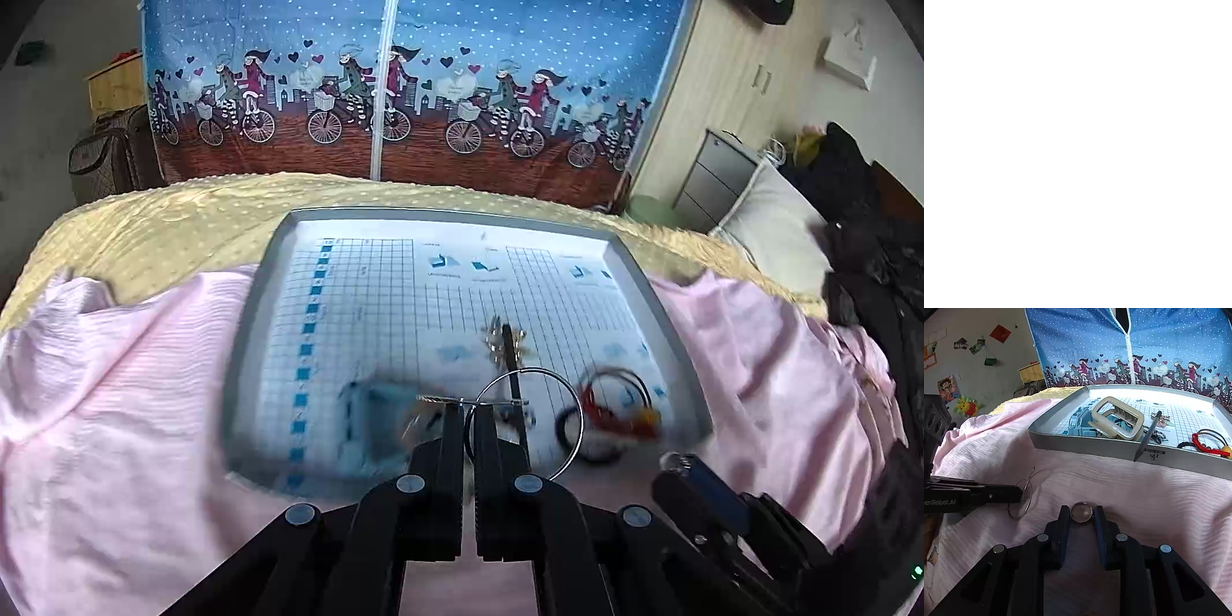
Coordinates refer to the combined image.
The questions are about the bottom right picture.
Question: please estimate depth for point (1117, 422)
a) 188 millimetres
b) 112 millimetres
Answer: a)

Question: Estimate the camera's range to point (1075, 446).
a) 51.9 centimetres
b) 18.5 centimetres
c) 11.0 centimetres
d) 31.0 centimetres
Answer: b)

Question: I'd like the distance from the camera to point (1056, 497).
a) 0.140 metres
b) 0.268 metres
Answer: a)

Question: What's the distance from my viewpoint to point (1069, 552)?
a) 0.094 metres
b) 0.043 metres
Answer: a)

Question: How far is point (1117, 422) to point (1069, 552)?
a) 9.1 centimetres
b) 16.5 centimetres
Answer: b)

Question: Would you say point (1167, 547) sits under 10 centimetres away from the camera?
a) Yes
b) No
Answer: a)

